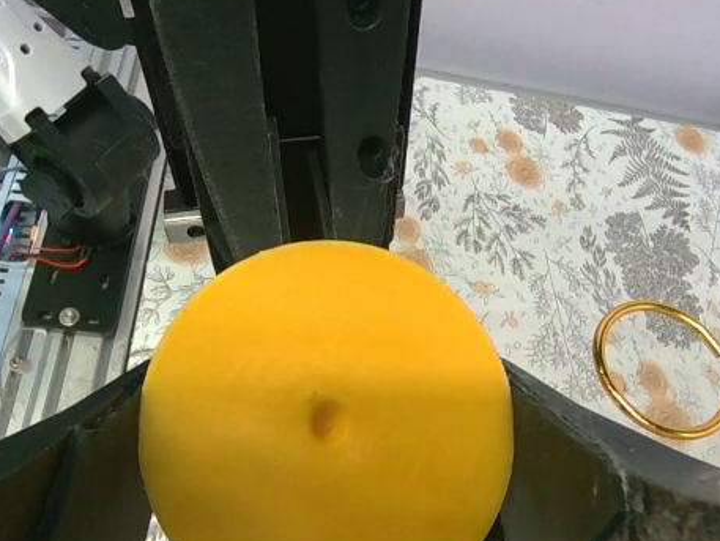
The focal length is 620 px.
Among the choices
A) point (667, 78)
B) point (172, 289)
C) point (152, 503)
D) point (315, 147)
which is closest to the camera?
point (152, 503)

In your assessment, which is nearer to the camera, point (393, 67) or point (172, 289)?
point (393, 67)

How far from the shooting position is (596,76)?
2.512ft

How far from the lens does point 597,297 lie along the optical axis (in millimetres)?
599

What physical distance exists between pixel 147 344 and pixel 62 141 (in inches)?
6.71

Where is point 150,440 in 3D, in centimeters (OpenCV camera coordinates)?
(-4.2, 3.4, 12.0)

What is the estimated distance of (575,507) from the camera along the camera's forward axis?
9.3 cm

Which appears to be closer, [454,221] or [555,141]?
[454,221]

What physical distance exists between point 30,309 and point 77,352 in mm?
49

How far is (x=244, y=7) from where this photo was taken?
126 millimetres

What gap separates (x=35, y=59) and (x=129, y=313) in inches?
7.88

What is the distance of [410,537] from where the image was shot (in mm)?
121

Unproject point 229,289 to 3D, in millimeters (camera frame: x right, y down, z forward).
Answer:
(-27, 4, 125)

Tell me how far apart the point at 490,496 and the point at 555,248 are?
0.524 meters

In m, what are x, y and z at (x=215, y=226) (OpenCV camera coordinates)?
(-0.041, -0.012, 0.173)

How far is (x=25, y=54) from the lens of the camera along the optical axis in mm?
365

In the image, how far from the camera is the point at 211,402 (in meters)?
0.121

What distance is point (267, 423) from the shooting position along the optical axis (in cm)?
12.1

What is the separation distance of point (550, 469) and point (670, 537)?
0.036 meters

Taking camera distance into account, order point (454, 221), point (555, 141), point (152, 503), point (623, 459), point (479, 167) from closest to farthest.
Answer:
point (623, 459), point (152, 503), point (454, 221), point (479, 167), point (555, 141)

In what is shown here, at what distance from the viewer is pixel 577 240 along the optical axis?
62.7cm

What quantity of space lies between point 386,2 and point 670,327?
0.565m
